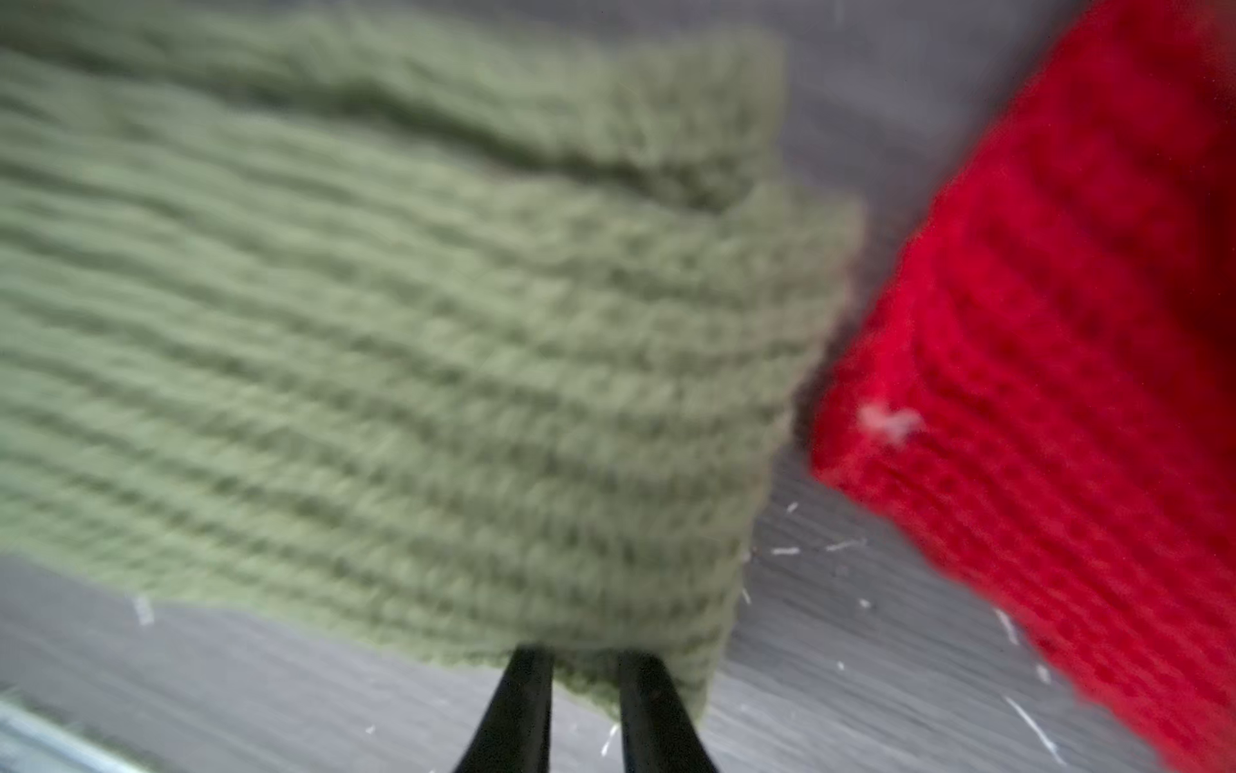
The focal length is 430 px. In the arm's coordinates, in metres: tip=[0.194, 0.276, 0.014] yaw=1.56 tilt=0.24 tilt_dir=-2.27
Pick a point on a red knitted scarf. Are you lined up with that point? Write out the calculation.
Red knitted scarf: pixel (1070, 335)
Spot straight below the gripper: (608, 623)
Offset right in the image ≈ 0.062 m
Offset up in the image ≈ 0.067 m
Image right, in the arm's axes = (cos(yaw), sin(yaw)) = (cos(1.56), sin(1.56)) = (0.011, 1.000)
Image up, in the arm's axes = (-sin(yaw), cos(yaw)) = (-1.000, 0.011)
Move = offset right × image right + offset up × image up = 0.062 × (0.011, 1.000) + 0.067 × (-1.000, 0.011) = (-0.066, 0.063) m
New position = tip + move = (0.194, 0.276) + (-0.066, 0.063) = (0.128, 0.339) m
Length of the move = √((-0.066)² + 0.063²) = 0.091 m
Lined up (within 0.02 m)? 0.091 ≥ 0.02, so no
